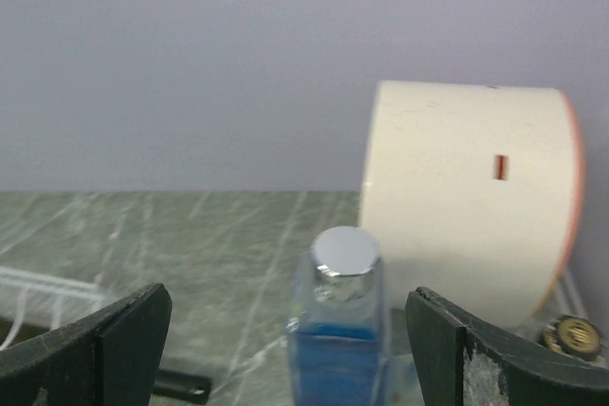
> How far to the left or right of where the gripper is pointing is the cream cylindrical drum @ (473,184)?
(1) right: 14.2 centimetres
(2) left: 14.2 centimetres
1
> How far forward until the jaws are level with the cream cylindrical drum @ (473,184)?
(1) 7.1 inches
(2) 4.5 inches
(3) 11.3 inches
1
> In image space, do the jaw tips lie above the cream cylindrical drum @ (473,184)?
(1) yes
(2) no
2
